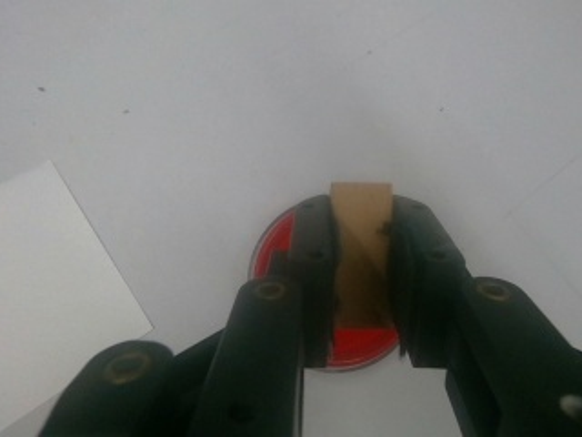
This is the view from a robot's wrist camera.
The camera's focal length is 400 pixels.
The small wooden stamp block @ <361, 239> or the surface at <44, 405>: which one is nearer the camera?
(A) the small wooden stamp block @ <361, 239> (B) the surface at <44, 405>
(A)
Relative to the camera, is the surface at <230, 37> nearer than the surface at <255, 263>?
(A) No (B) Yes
(A)
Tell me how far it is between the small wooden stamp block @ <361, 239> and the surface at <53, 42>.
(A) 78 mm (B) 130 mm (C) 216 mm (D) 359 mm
(C)
